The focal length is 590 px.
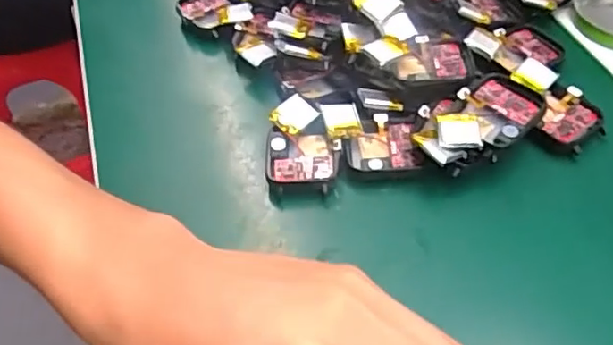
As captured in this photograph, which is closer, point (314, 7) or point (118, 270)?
point (118, 270)

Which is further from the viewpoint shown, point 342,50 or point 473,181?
point 342,50

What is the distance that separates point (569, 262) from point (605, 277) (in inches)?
0.71

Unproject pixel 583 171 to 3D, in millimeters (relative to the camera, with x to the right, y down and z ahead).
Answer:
(144, -1, 306)

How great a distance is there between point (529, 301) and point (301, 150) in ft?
0.465

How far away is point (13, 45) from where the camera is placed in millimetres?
816

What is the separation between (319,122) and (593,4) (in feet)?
0.726

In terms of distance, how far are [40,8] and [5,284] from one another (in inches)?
21.65

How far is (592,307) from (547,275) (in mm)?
26

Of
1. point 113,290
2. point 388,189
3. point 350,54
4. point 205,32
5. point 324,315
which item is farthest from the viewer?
point 205,32

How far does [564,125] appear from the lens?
313mm

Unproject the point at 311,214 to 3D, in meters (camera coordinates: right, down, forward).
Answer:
(0.002, 0.021, 0.298)

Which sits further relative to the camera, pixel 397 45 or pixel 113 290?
pixel 397 45

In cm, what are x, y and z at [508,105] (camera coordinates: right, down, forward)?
(10.1, -3.4, 29.6)

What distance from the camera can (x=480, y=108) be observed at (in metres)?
0.298

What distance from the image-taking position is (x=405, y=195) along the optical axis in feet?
0.988

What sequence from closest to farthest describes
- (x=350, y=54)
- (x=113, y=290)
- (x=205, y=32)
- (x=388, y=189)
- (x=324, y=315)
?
(x=324, y=315) < (x=113, y=290) < (x=388, y=189) < (x=350, y=54) < (x=205, y=32)

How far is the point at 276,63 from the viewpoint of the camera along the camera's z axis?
13.62 inches

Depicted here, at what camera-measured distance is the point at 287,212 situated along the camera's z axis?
298 millimetres

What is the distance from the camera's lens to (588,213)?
0.985ft

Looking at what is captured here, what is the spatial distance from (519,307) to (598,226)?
2.25 inches

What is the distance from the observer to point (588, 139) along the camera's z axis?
1.015ft

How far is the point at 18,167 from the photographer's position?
9.95 inches
